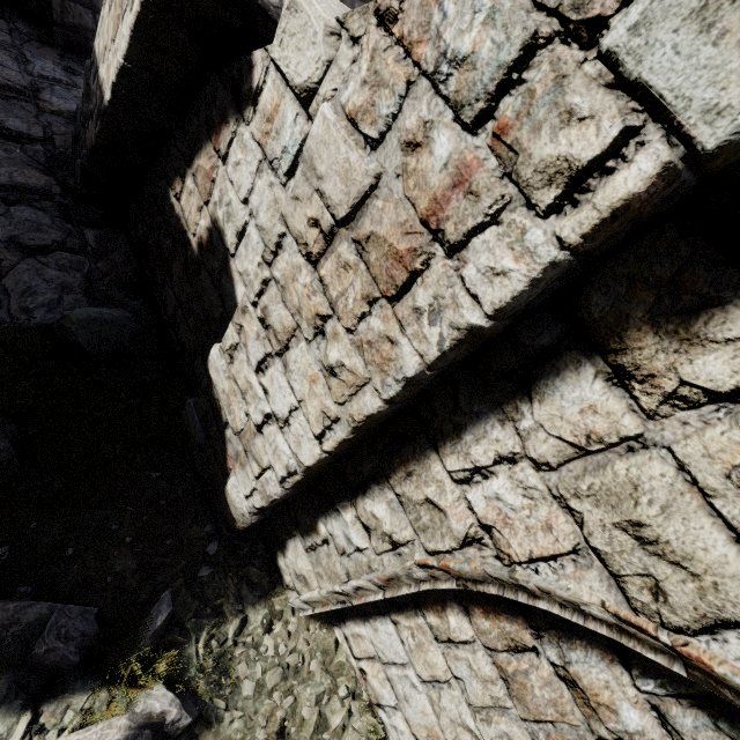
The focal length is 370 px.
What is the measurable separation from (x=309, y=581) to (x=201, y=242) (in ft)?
11.1

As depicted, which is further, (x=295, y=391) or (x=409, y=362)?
(x=295, y=391)

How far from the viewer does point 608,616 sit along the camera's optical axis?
1521mm

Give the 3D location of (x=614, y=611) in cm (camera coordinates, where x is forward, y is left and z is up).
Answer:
(150, -99, -97)

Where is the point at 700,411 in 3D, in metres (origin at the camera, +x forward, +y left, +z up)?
(1.23, -1.10, -0.14)

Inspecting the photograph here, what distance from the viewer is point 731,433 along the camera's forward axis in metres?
1.19

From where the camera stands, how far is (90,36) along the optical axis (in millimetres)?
6996

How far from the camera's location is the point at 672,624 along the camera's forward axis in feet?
4.55

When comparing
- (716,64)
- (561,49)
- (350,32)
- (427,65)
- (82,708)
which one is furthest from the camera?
(82,708)

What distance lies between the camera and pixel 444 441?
2.00 meters

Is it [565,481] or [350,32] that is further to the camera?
[350,32]

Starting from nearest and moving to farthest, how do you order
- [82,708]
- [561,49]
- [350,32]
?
[561,49] < [350,32] < [82,708]

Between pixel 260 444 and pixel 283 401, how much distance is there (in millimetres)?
545

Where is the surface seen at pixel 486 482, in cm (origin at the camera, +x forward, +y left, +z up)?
(186, -58, -57)

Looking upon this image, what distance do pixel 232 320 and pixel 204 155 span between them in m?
1.77

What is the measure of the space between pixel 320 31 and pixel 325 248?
131cm

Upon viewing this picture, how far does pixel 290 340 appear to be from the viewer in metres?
2.27

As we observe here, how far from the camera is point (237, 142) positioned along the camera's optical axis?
2.95m

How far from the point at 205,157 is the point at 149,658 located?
13.8 feet

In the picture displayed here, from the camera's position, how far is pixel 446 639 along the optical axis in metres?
2.59

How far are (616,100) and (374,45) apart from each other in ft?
3.32

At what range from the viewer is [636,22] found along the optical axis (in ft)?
3.01
